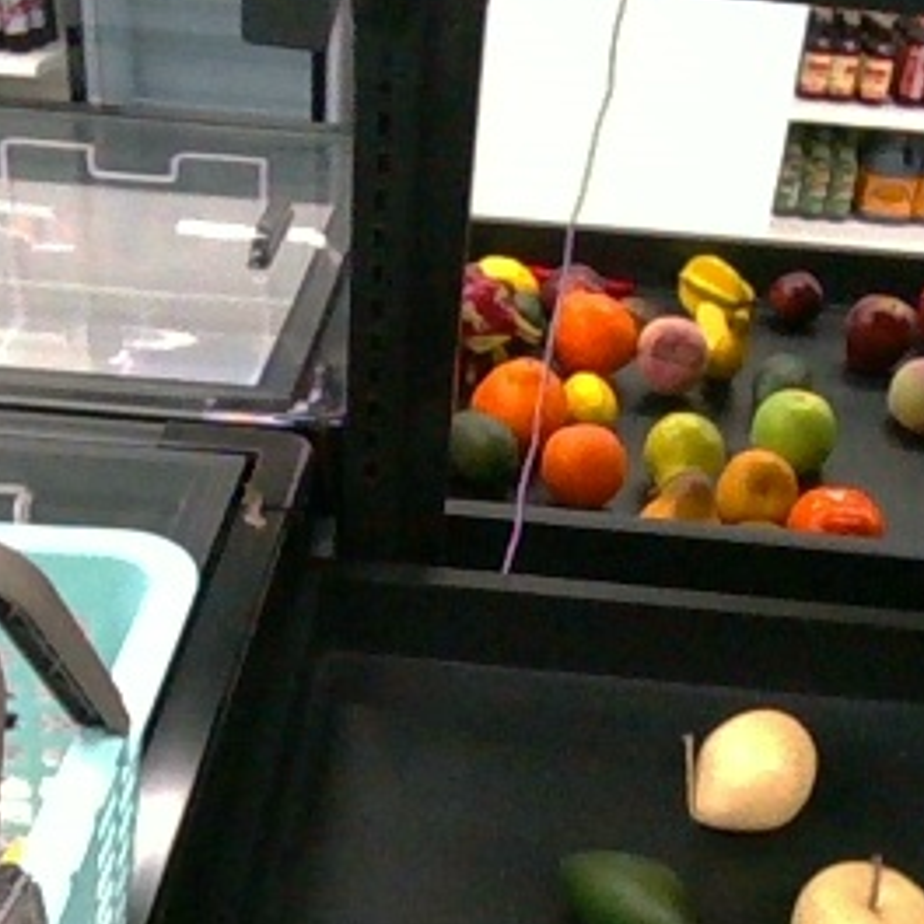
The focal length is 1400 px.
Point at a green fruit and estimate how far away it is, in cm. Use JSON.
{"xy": [628, 897], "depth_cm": 81.5}
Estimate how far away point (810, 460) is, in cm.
134.9
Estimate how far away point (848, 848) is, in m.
0.924
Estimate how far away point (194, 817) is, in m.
0.706
